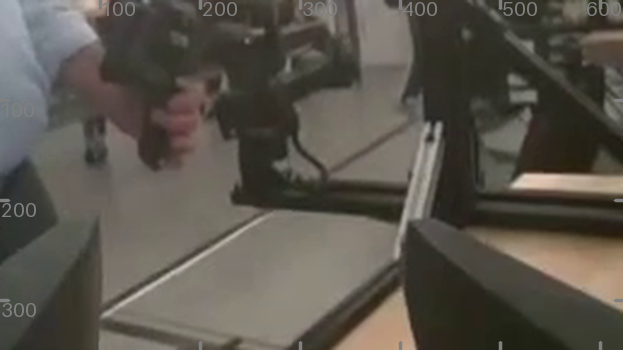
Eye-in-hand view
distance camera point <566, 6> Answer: Approximately 2387 mm.
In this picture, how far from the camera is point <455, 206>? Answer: 852 mm from the camera.
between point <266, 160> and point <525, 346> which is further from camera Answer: I think point <266, 160>.
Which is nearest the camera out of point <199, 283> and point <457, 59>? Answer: point <457, 59>
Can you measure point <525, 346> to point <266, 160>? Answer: They're about 893 mm apart.
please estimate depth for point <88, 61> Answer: 804 mm.
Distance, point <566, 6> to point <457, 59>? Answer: About 1714 mm.
